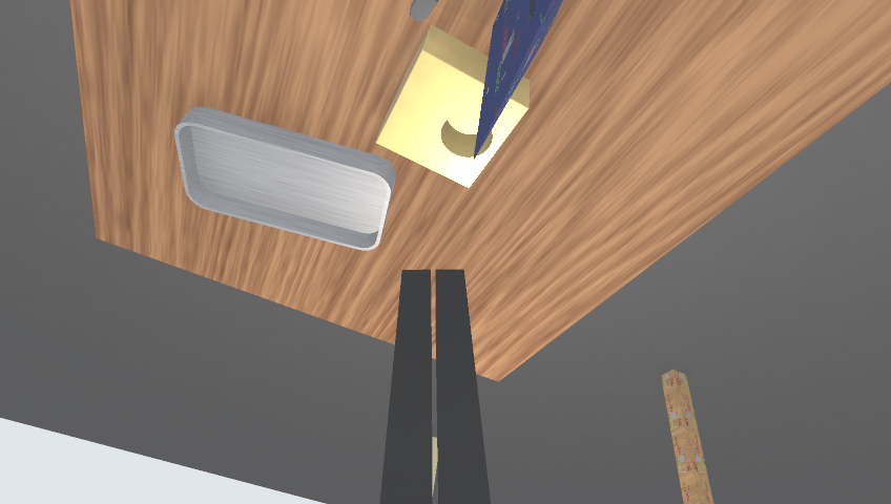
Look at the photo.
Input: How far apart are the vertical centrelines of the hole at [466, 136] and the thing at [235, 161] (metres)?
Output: 0.193
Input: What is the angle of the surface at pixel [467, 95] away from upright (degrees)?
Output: 90
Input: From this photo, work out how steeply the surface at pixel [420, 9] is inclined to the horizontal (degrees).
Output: 2
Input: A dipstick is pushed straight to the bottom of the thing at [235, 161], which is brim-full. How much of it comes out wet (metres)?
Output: 0.021
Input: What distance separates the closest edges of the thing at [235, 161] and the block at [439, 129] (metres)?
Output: 0.043
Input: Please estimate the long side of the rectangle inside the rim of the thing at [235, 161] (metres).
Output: 0.187
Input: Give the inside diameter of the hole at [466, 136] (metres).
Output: 0.040
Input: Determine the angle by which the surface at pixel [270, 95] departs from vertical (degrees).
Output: 90
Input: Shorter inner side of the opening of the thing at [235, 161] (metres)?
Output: 0.100
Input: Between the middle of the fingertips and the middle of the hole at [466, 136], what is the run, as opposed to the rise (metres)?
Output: 0.126
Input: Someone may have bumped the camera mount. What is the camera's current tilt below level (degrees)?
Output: 42
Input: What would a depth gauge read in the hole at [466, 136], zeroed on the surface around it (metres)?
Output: 0.031
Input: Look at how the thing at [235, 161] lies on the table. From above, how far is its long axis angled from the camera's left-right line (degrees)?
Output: 14
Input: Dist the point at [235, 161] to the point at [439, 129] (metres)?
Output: 0.220
